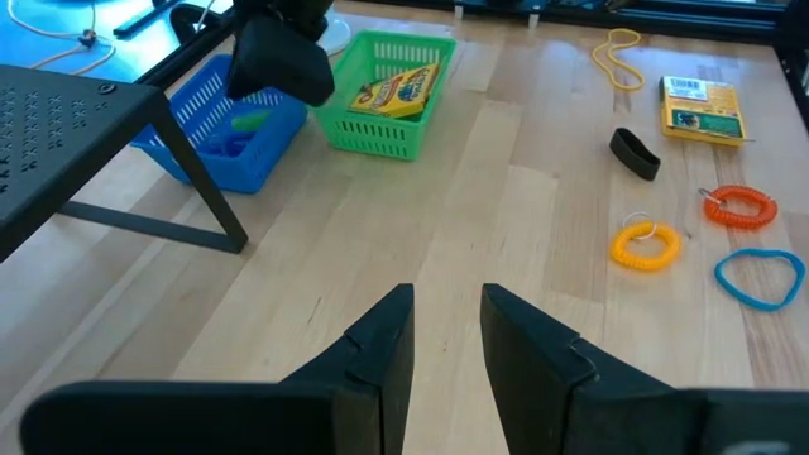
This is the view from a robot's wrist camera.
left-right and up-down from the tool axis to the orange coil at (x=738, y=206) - 28.1 cm to the right; 4.6 cm down
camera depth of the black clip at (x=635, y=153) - 38.4 cm
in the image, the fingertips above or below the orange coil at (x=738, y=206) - below
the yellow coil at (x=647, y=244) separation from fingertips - 29.3 cm
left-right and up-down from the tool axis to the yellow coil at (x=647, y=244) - 18.6 cm to the right; 6.9 cm down
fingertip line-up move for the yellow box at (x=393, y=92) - 2.6 cm to the left; 4.6 cm up
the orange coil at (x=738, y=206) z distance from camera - 35.7 cm
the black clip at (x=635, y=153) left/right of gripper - right
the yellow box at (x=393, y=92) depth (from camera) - 42.2 cm
